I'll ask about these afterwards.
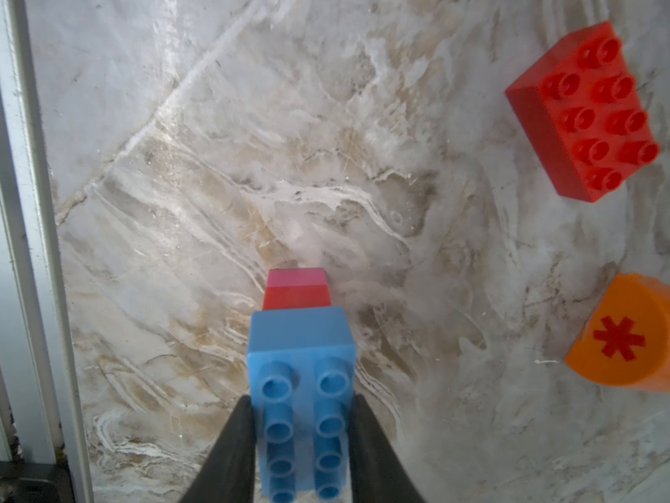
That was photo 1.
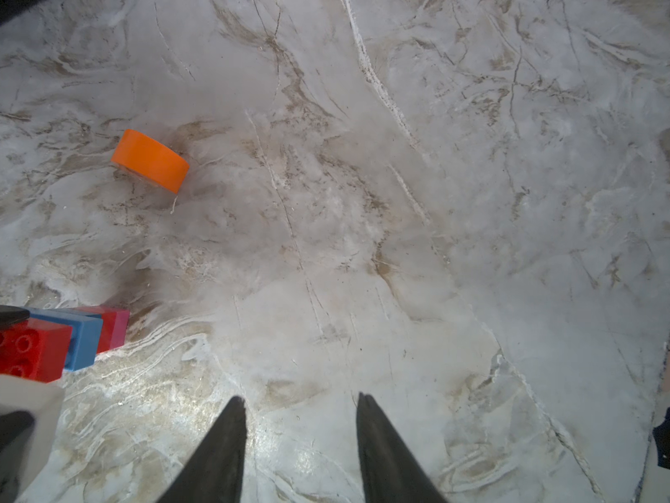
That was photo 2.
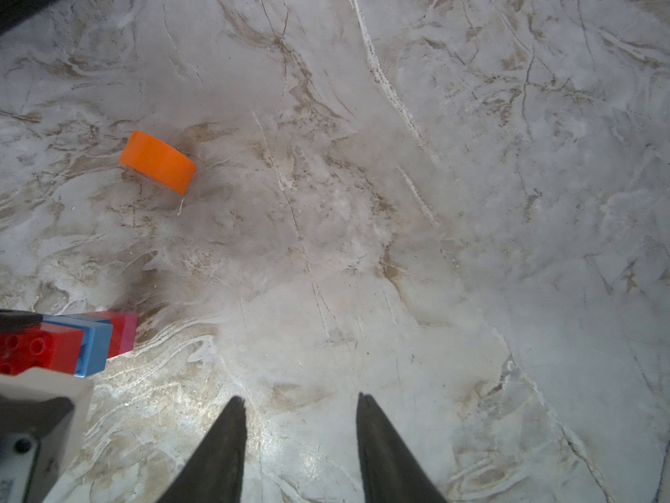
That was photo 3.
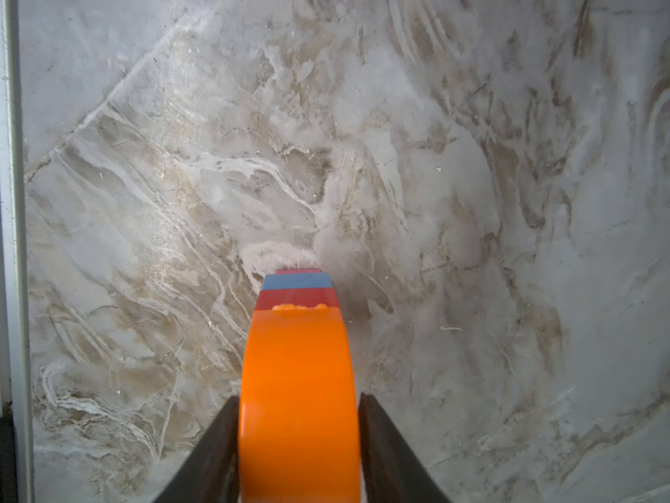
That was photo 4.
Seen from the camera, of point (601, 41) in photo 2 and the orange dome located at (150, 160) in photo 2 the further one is point (601, 41) in photo 2.
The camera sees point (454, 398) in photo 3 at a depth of 11 inches.
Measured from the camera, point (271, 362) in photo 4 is 3 inches away.
